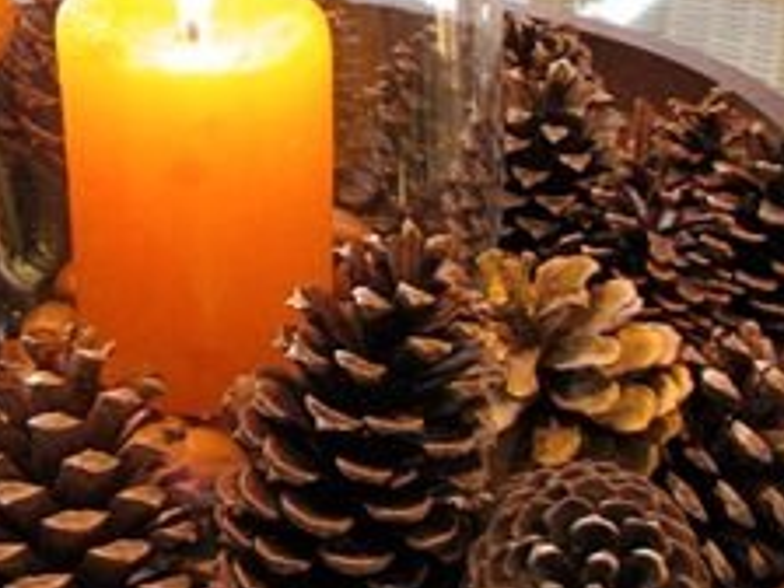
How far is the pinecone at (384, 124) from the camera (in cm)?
63.0
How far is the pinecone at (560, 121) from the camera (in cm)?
65.8
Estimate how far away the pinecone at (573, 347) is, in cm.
53.4
